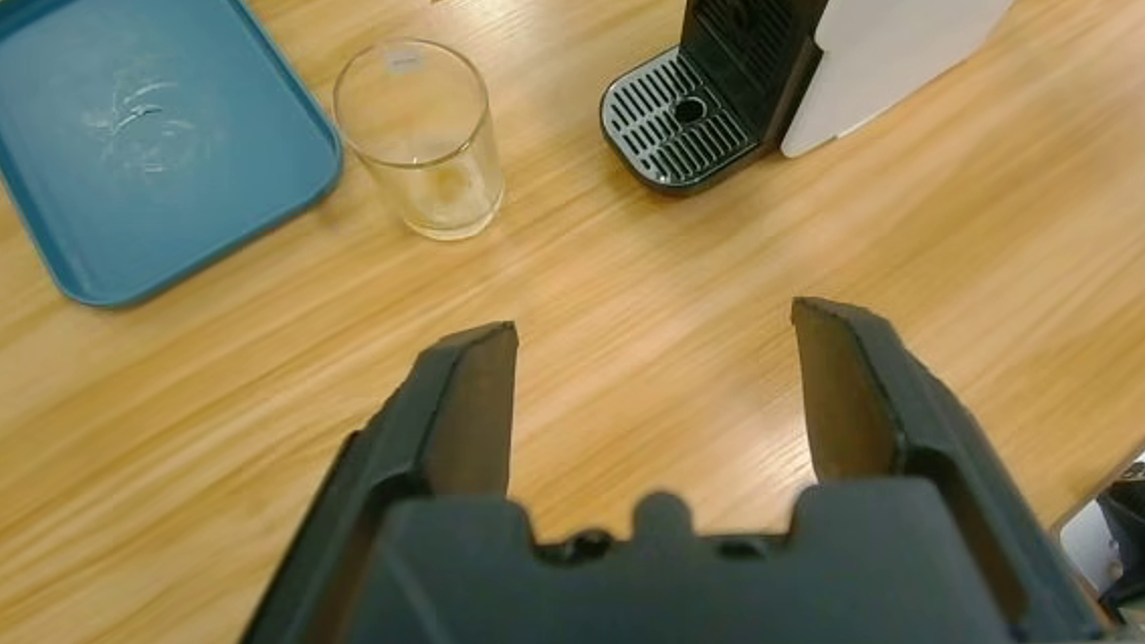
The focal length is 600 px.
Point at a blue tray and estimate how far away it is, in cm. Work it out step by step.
Position in the image: (124, 110)
Opposite edges: (6, 187), (271, 40)
Size in pixels = √((271 - 6)² + (187 - 40)²) = 303 px
Actual size ≈ 17.4 cm
Depth = focal length × actual size / size in pixels = 600 × 17.4 / 303 = 34.5 cm
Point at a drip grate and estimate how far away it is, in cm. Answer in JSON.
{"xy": [681, 124], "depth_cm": 36.3}
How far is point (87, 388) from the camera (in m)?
0.318
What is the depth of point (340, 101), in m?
0.287
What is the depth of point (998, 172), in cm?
40.1
